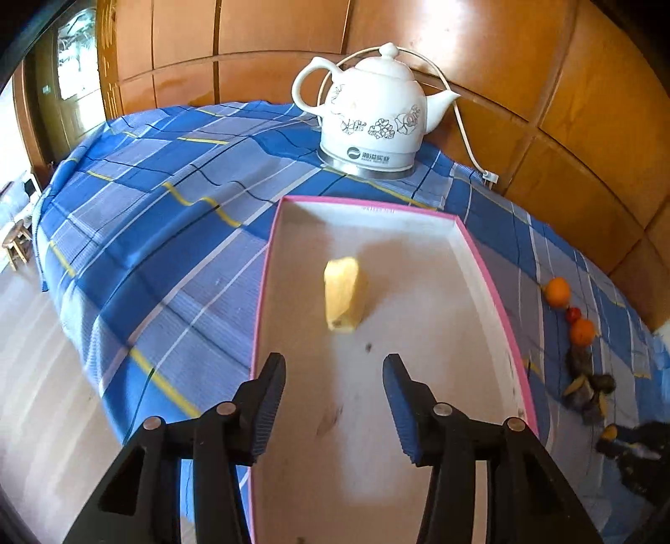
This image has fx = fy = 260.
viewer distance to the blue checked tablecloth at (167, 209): 24 cm
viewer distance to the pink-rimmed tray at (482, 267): 21 cm
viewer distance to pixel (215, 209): 23 cm
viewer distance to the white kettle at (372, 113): 25 cm
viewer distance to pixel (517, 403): 14 cm
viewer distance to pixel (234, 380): 15 cm
